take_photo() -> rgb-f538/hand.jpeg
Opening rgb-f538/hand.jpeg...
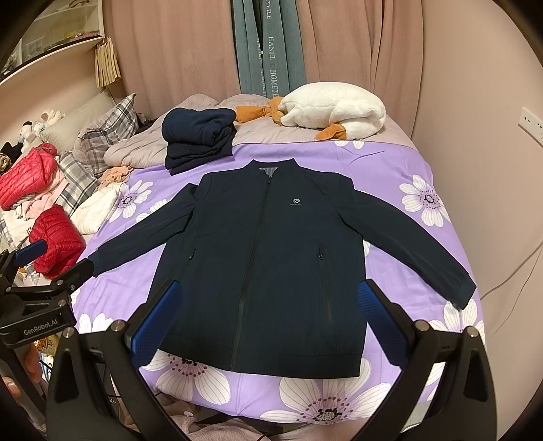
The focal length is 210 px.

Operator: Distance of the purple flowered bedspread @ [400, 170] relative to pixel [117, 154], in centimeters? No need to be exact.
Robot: In the real scene, pixel [117, 154] and the purple flowered bedspread @ [400, 170] are separated by 136 centimetres, point to point.
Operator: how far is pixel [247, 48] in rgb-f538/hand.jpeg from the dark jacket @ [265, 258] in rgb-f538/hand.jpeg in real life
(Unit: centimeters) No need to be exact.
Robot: As the crow flies, the dark jacket @ [265, 258] in rgb-f538/hand.jpeg to pixel [247, 48] in rgb-f538/hand.jpeg is 131 centimetres.
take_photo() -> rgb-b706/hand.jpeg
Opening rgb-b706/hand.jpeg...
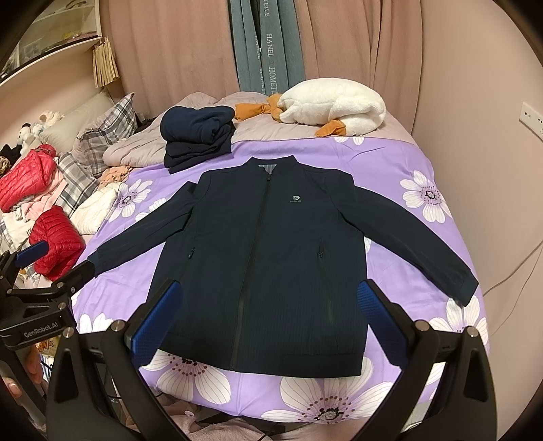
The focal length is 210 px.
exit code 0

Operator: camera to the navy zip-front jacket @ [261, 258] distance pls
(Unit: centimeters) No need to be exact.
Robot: The camera is separated from the navy zip-front jacket @ [261, 258] by 47 centimetres.
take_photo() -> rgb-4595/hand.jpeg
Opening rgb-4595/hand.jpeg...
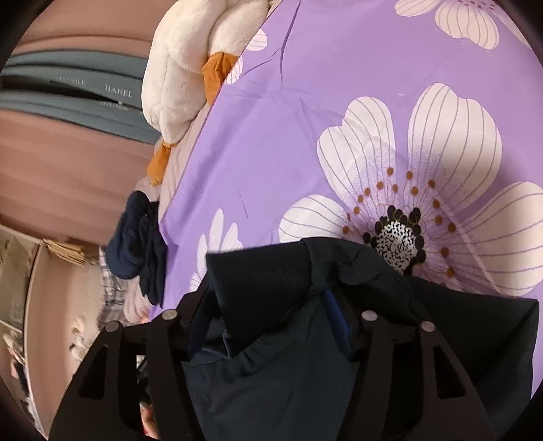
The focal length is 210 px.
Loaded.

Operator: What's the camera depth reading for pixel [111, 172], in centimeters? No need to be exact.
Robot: From where the picture was taken, pixel [111, 172] is about 98 centimetres away.
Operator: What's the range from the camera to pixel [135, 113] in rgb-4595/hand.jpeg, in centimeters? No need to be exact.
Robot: Along the camera's viewing axis, pixel [135, 113] in rgb-4595/hand.jpeg is 80 centimetres out.
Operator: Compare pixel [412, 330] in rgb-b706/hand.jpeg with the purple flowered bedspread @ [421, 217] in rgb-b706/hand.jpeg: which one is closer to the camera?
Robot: Of the purple flowered bedspread @ [421, 217] in rgb-b706/hand.jpeg and pixel [412, 330] in rgb-b706/hand.jpeg, the one nearer the lens is pixel [412, 330] in rgb-b706/hand.jpeg.
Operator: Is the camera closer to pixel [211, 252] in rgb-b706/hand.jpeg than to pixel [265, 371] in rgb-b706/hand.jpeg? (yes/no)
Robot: no
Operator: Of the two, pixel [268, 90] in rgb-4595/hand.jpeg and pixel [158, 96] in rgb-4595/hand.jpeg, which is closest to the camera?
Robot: Pixel [268, 90] in rgb-4595/hand.jpeg and pixel [158, 96] in rgb-4595/hand.jpeg differ in depth, and the closer of them is pixel [268, 90] in rgb-4595/hand.jpeg.
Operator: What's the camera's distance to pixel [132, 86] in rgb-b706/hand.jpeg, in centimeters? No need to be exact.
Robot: Pixel [132, 86] in rgb-b706/hand.jpeg is at a depth of 114 centimetres.
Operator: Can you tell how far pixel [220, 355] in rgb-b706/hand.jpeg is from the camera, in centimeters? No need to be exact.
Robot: The distance between the lens and pixel [220, 355] in rgb-b706/hand.jpeg is 33 centimetres.
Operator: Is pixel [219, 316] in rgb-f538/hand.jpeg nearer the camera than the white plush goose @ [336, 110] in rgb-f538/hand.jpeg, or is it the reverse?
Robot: Comparing pixel [219, 316] in rgb-f538/hand.jpeg and the white plush goose @ [336, 110] in rgb-f538/hand.jpeg, the smaller distance from the camera belongs to pixel [219, 316] in rgb-f538/hand.jpeg.
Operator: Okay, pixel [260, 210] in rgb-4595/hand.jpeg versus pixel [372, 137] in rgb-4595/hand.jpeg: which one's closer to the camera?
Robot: Of pixel [260, 210] in rgb-4595/hand.jpeg and pixel [372, 137] in rgb-4595/hand.jpeg, the one in front from the camera's view is pixel [372, 137] in rgb-4595/hand.jpeg.
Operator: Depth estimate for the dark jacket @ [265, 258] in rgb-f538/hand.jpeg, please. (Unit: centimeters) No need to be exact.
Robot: The camera depth at the dark jacket @ [265, 258] in rgb-f538/hand.jpeg is 48 centimetres.
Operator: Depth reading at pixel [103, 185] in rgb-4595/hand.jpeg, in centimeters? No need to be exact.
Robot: Pixel [103, 185] in rgb-4595/hand.jpeg lies at roughly 100 centimetres from the camera.
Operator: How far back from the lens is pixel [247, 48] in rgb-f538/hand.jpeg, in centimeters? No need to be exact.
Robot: As far as I can tell, pixel [247, 48] in rgb-f538/hand.jpeg is 99 centimetres from the camera.
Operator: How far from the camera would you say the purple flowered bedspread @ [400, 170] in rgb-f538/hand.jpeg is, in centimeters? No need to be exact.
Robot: The camera sees the purple flowered bedspread @ [400, 170] in rgb-f538/hand.jpeg at a depth of 66 centimetres.
